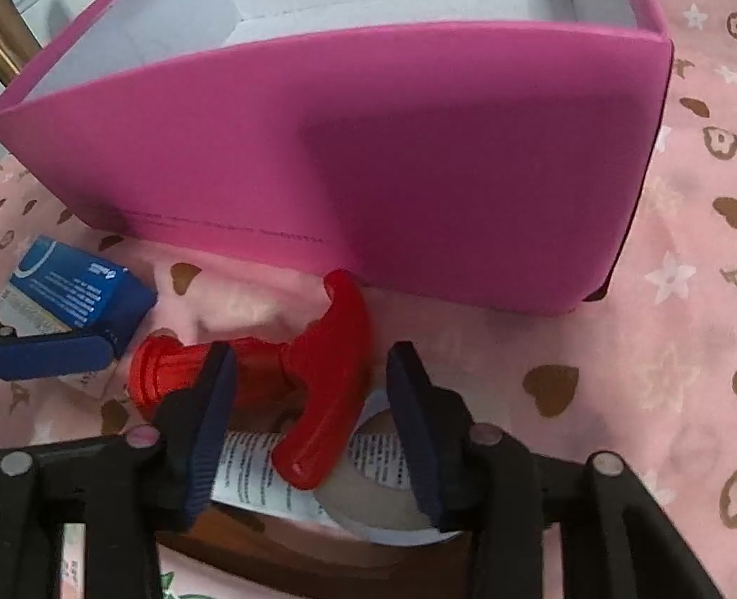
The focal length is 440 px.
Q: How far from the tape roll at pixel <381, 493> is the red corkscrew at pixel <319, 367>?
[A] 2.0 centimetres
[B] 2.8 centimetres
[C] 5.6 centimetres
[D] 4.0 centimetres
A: [D]
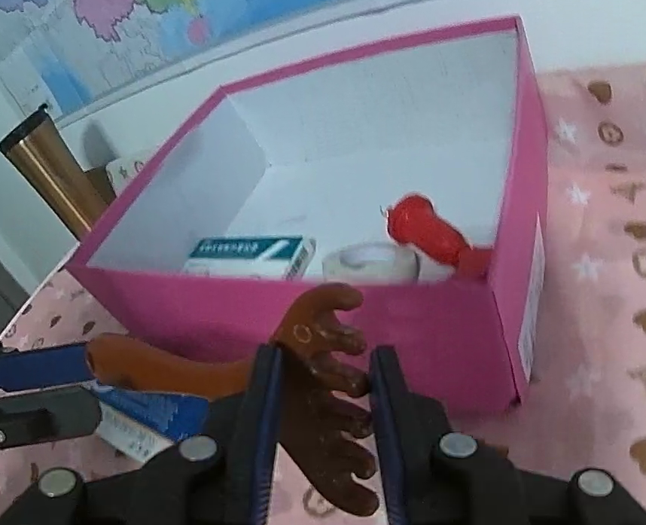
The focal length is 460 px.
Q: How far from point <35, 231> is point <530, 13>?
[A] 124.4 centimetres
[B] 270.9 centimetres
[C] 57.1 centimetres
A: [A]
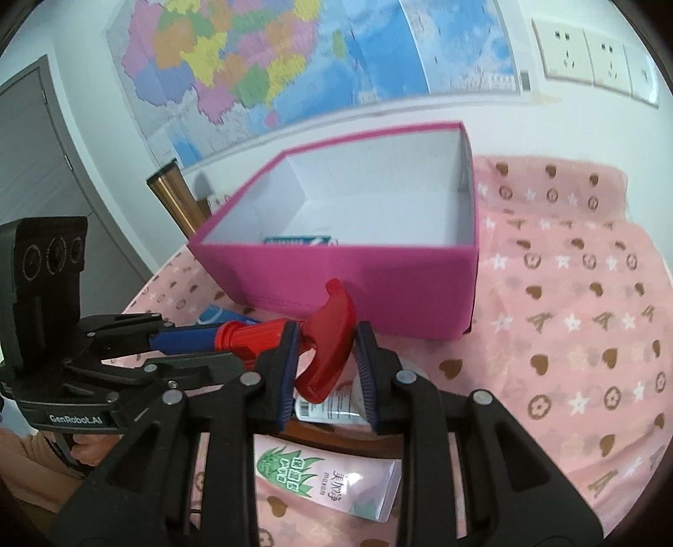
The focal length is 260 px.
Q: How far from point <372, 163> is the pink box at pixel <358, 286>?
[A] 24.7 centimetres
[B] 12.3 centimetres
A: [A]
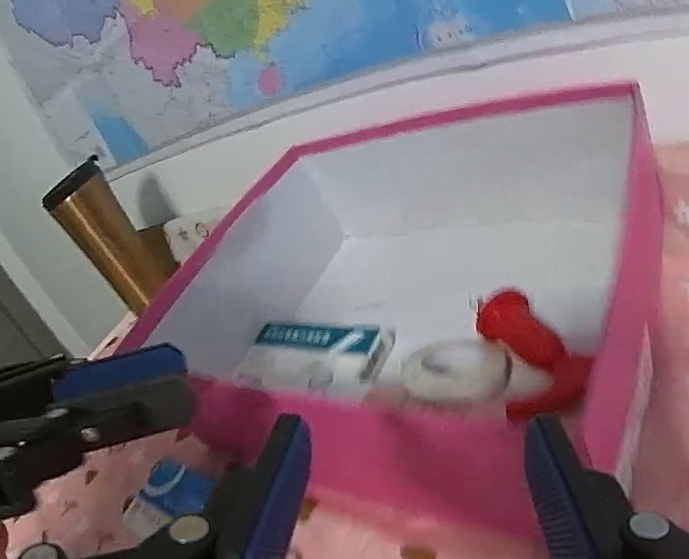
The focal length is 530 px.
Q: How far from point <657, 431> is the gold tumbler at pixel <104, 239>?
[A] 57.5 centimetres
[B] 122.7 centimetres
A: [A]
